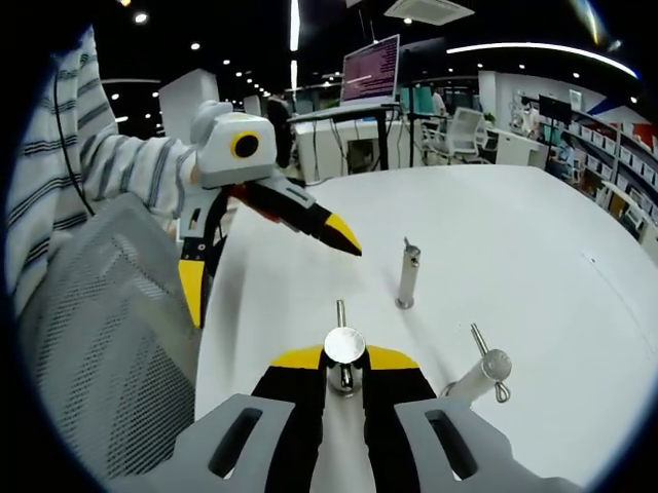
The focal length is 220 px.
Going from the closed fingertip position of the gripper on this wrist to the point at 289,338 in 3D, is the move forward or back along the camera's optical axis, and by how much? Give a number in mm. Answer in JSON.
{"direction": "forward", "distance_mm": 54}

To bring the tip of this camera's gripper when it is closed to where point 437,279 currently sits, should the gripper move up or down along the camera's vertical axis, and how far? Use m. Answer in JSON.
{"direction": "up", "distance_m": 0.032}

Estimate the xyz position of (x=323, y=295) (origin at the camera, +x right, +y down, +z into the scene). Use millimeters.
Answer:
(-16, 44, 218)

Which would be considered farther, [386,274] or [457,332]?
[386,274]

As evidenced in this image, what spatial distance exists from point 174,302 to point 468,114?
2493mm

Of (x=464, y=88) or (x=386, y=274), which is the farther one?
(x=464, y=88)

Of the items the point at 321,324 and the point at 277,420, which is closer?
the point at 277,420

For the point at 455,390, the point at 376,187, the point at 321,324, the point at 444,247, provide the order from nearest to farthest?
the point at 455,390 < the point at 321,324 < the point at 444,247 < the point at 376,187

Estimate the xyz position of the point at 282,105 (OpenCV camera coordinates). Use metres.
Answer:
(-0.824, -2.121, 2.560)

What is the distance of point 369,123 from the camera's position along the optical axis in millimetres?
1813

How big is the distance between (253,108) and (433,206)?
19.865 ft

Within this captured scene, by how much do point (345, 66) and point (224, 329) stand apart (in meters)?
0.949

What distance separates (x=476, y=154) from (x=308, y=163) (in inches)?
72.68

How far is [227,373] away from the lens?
150 millimetres

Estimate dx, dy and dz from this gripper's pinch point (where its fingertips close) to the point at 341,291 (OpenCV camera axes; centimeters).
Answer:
(-0.1, -2.2, 9.5)

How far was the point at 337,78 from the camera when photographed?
14.203 ft

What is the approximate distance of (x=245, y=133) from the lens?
15.1cm

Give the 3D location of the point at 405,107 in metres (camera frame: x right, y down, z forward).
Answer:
(0.591, -1.291, 1.572)

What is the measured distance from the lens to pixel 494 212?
325 mm

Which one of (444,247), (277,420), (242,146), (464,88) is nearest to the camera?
(277,420)

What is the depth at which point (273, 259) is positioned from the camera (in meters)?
0.274

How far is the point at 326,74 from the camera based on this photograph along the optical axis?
4.216 m

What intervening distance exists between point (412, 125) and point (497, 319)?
6.142ft

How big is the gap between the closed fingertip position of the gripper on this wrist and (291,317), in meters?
0.088

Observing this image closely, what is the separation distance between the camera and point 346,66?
2.073ft

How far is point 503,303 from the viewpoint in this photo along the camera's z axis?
0.176 meters

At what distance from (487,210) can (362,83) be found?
0.600 metres
